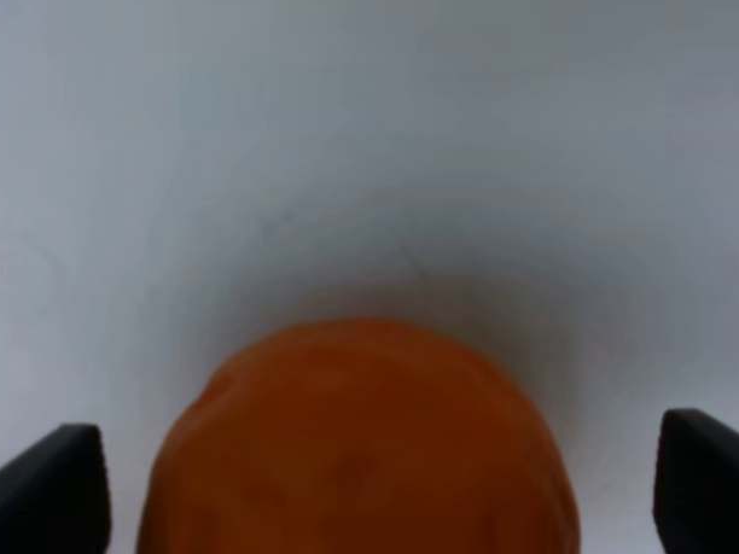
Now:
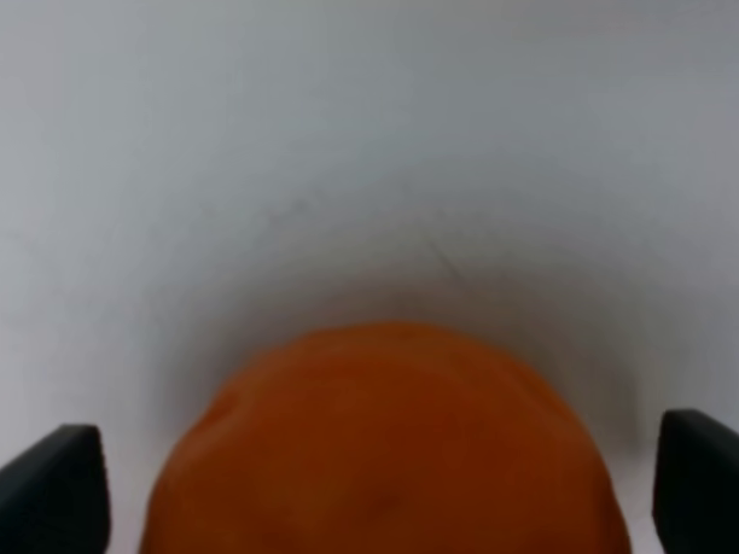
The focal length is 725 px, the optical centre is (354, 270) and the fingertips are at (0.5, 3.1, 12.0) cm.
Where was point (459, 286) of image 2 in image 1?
[427, 287]
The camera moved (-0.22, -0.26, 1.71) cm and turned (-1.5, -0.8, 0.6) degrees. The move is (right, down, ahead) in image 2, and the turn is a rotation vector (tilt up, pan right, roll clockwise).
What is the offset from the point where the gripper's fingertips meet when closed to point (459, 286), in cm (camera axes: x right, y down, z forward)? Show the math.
In image 1: (427, 287)
Lens distortion: small
Corrected for the turn = (427, 287) rotated by (1.5, 0.8, -0.6) degrees = (437, 267)
Parallax in x = 437 − 459 = -22 px
Pixels from centre = 437 − 354 = 83 px
Depth = (focal length × move right − pixels from centre × move ahead) / parallax = (725 × (-0.22) − 83 × 1.71) / (-22) = (-159.5 − 141.93) / (-22) = -301.43 / (-22) = 13.7 cm
Right of the camera = (x − centre x) × depth / focal length = (459 − 354) × 13.7 / 725 = 2.0 cm
Down from the camera = (y − centre y) × depth / focal length = (286 − 270) × 13.7 / 725 = 0.3 cm
Offset = (right, down, depth) − fingertips = (2.0, 0.3, 13.7) − (0.5, 3.1, 12.0) = (1.5, -2.8, 1.7) cm
Would closing now pinch that exact spot? no
